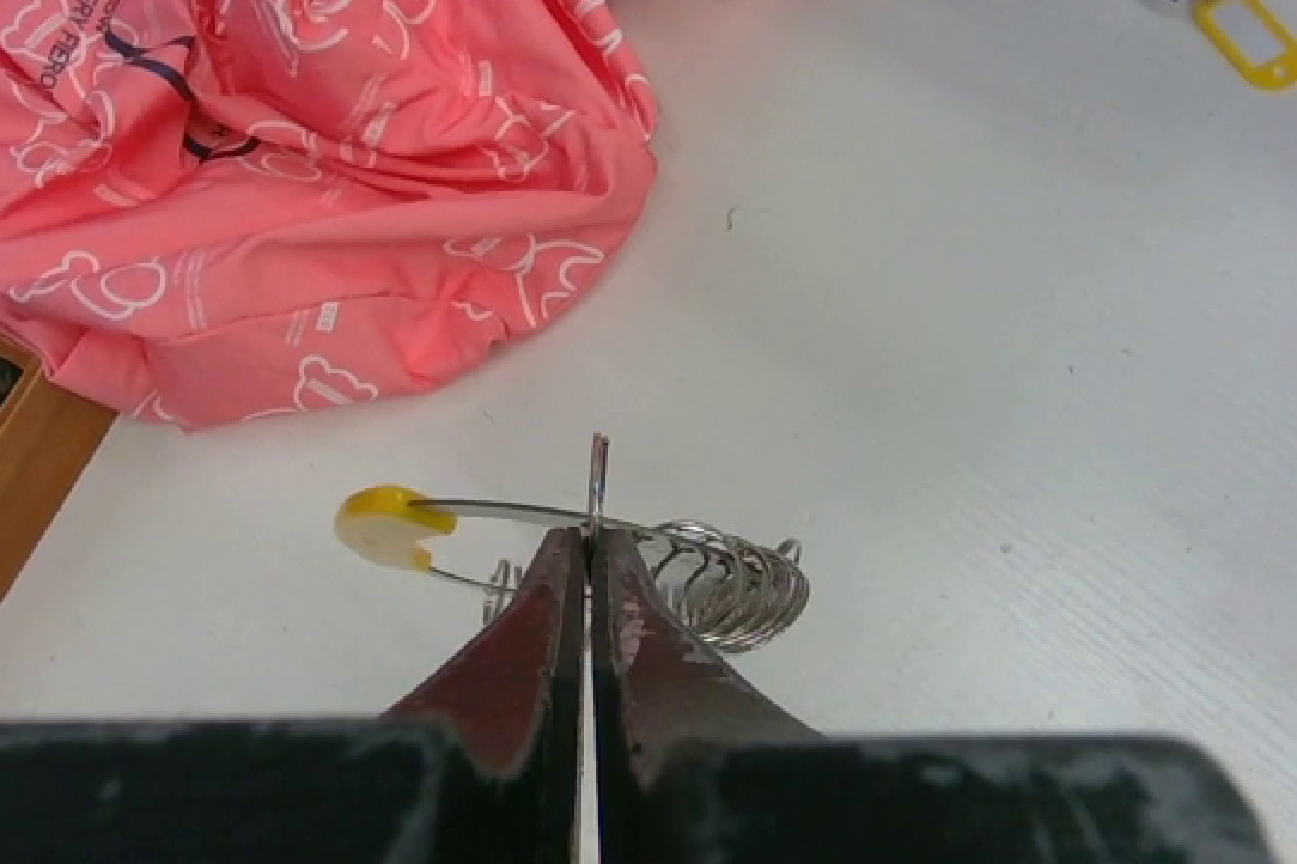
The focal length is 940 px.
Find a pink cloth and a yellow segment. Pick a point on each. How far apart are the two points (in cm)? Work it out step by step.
Pink cloth: pixel (266, 132), depth ~ 37.2 cm
Yellow segment: pixel (1276, 72), depth ~ 34.8 cm
Gap across the image ~ 38.9 cm
Depth gap = 37.2 - 34.8 = 2.4 cm
Straight-line distance = sqrt(gap across the image**2 + depth gap**2) = sqrt(38.9**2 + 2.4**2) = 39.0 cm
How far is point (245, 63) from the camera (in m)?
0.37
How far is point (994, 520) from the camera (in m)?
0.32
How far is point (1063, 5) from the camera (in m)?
0.37
